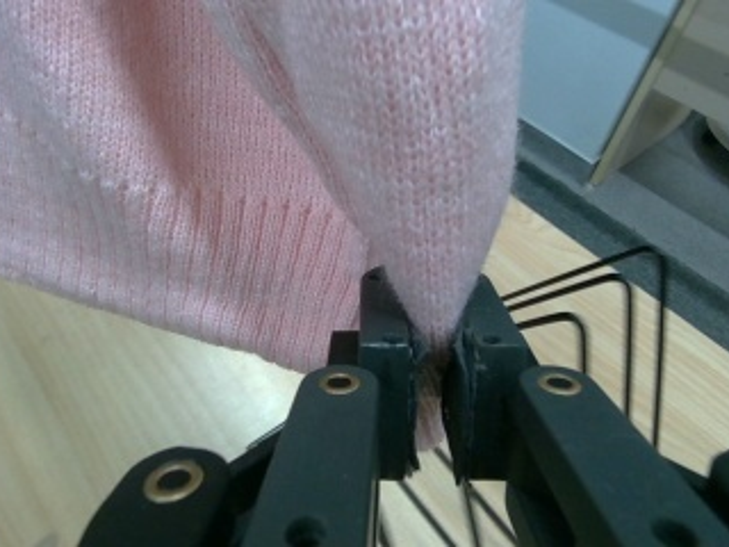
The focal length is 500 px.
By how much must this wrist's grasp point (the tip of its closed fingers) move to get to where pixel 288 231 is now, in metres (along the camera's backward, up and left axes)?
(-0.019, 0.018, 0.032)

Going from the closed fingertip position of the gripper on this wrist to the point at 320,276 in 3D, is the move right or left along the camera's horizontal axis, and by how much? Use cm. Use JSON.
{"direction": "left", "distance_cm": 2.4}

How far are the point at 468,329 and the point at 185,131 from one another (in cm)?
8.6

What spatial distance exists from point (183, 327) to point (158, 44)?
3.18 inches

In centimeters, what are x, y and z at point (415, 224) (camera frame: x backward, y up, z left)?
(-7.8, 0.8, -0.8)

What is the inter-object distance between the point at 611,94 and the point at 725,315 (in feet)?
2.034

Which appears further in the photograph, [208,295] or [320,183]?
[208,295]

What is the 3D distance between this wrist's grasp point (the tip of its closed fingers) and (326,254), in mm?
31

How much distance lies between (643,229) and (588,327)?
3.691 feet

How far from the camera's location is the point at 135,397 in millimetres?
329

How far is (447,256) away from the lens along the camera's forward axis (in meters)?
0.080

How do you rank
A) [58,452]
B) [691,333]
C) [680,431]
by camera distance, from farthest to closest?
1. [691,333]
2. [680,431]
3. [58,452]

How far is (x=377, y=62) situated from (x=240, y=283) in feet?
0.291

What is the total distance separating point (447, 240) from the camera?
78 mm

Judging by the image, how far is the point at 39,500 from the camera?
0.940 ft

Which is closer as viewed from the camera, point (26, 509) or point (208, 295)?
point (208, 295)

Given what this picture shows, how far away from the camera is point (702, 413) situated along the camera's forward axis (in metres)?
0.348

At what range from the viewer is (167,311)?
15.0cm

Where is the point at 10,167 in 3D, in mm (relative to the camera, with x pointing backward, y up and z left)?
(-125, 26, 88)

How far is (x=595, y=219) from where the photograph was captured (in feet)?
4.417

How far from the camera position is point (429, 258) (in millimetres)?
80

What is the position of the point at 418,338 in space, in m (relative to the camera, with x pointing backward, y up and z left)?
(-0.089, -0.012, -0.010)

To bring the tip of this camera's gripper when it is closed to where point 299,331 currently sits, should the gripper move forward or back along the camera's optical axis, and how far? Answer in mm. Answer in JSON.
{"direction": "forward", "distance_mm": 32}

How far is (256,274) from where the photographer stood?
13.9 centimetres

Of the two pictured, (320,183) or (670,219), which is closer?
(320,183)

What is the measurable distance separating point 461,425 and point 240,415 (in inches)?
10.77

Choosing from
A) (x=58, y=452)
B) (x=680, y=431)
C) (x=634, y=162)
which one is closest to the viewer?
(x=58, y=452)
